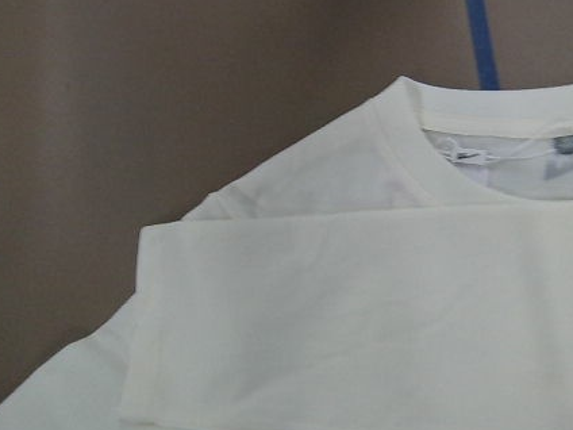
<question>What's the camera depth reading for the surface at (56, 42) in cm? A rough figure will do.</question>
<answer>45 centimetres</answer>
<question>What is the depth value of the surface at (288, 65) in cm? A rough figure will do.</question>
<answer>39 centimetres</answer>
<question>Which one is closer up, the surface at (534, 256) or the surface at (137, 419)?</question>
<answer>The surface at (534, 256)</answer>
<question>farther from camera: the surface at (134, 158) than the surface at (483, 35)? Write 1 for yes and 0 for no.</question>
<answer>1</answer>
